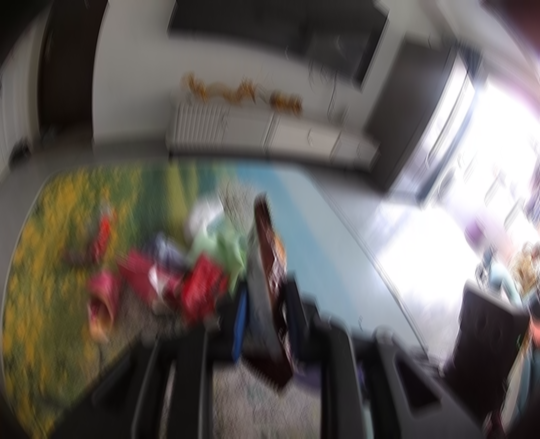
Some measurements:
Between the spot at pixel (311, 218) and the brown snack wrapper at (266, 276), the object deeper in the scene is the spot at pixel (311, 218).
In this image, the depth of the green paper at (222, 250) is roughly 216 millimetres.
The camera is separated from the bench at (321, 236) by 328 millimetres.
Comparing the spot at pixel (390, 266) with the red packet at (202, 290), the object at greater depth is the spot at pixel (390, 266).
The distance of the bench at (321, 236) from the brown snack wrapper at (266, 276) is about 236 millimetres.
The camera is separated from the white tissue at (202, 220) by 245 millimetres.
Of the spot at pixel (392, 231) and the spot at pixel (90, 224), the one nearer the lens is the spot at pixel (90, 224).
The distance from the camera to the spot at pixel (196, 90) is 1025 millimetres.
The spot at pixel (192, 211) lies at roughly 246 millimetres from the camera.
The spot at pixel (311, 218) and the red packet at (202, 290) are 239 millimetres apart.
